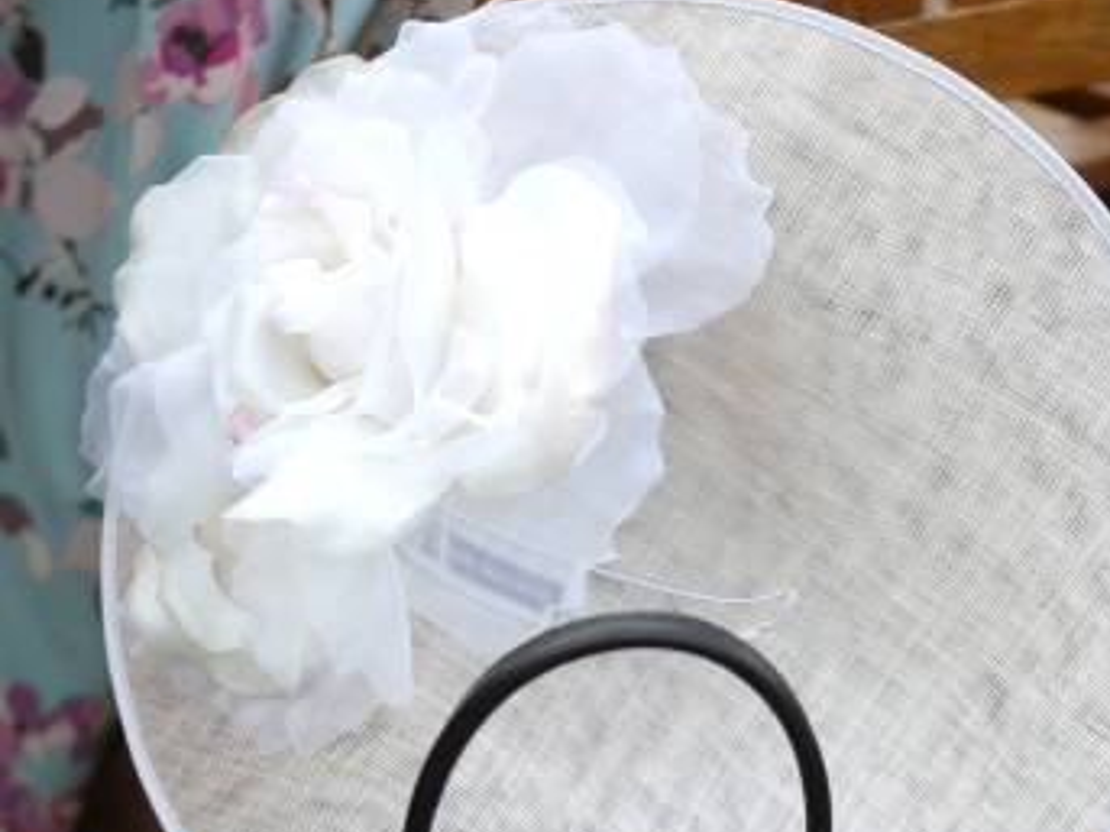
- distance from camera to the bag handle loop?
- 171 cm
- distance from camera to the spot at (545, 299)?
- 175 cm
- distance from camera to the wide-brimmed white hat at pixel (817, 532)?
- 195 cm
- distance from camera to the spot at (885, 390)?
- 190 cm
